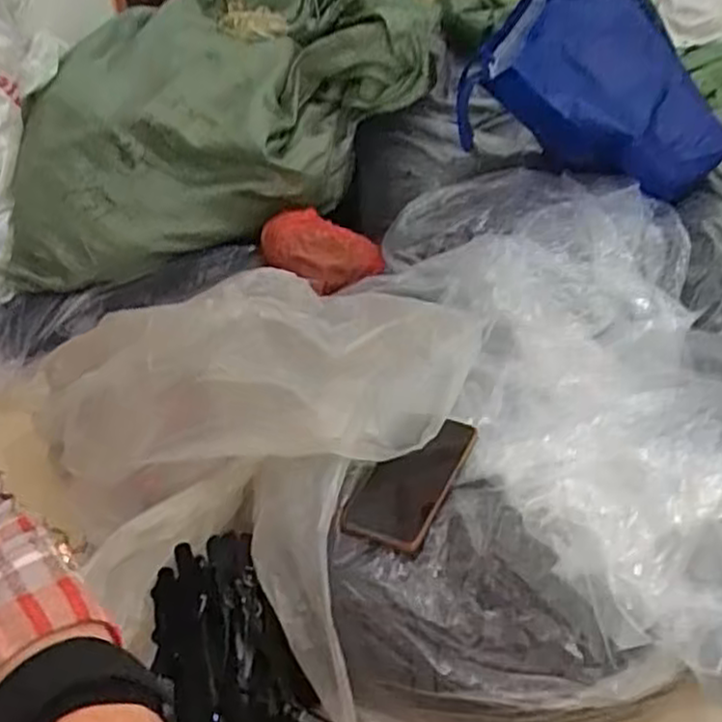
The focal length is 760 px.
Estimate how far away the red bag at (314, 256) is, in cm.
112.3
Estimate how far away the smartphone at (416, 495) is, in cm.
74.5
